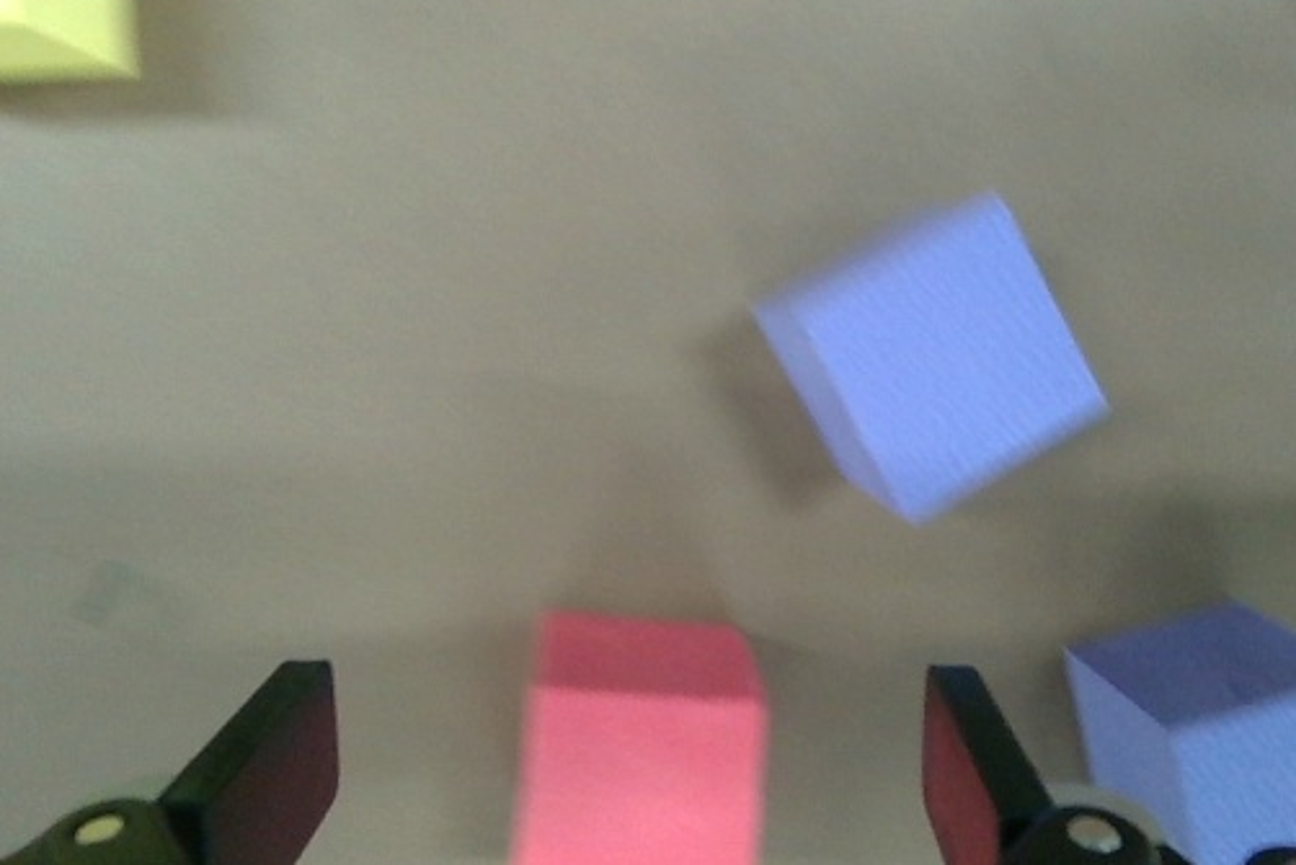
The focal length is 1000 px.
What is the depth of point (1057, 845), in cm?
10.3
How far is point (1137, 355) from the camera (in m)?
0.31
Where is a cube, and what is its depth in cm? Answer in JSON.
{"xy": [636, 770], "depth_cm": 24.1}
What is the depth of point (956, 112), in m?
0.30
